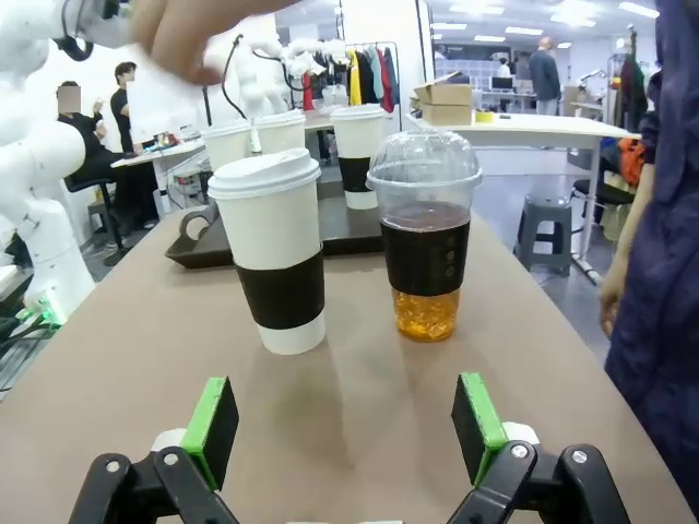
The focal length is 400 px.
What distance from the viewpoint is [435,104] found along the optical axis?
1.56 metres

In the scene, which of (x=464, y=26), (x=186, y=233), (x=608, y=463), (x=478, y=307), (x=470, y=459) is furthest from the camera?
(x=464, y=26)

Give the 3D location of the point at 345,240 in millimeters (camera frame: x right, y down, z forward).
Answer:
(-6, -40, 508)

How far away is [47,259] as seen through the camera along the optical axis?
0.62 metres

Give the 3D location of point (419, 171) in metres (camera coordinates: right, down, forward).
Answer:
(0.049, -0.071, 0.272)

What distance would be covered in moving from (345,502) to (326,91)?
8.958 ft

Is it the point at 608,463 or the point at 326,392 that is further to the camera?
the point at 326,392

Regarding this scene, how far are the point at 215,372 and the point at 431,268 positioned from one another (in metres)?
0.21

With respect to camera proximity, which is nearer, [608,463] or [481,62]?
[608,463]

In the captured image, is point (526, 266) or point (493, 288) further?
point (526, 266)

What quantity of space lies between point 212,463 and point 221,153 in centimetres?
60.7

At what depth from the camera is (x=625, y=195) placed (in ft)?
6.93

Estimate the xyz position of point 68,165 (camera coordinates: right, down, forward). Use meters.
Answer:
(-0.557, -0.211, 0.621)

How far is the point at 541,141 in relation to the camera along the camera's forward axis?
165.0 cm

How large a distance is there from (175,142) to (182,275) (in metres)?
2.04

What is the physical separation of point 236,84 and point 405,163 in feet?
7.41

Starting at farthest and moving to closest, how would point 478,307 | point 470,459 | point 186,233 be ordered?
point 186,233
point 478,307
point 470,459

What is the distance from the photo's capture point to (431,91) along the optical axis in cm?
153.6

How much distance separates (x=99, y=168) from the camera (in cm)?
238.9

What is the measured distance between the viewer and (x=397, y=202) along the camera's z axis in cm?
28.6

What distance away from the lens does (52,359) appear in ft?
1.16

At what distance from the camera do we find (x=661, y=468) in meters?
0.18

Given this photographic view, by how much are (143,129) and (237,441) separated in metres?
2.25
